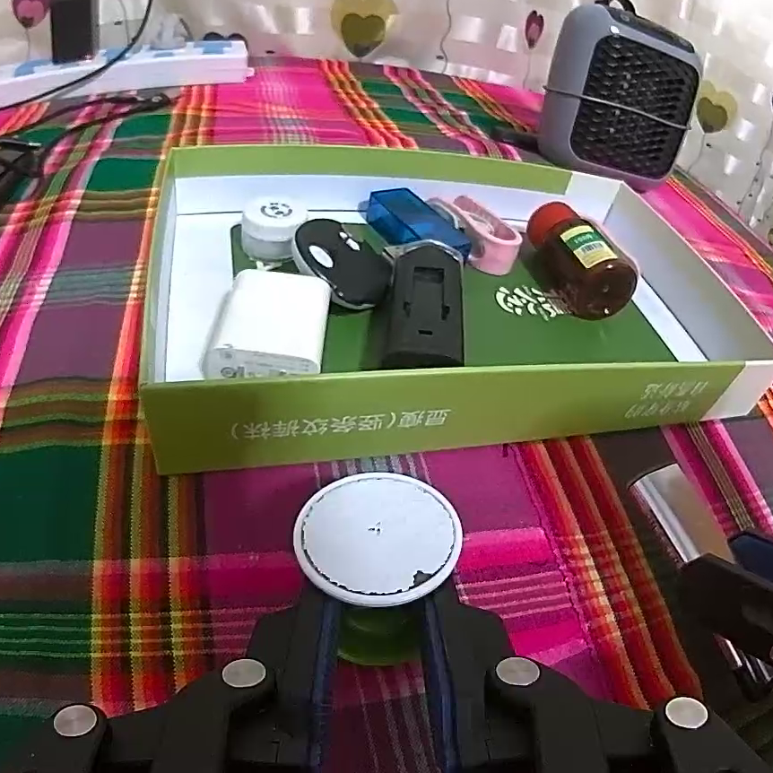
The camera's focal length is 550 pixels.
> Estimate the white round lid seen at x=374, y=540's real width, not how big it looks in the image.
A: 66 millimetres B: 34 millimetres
B
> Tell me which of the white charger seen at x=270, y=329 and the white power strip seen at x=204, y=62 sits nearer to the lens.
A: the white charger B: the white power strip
A
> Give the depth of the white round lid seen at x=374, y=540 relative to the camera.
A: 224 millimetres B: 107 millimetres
B
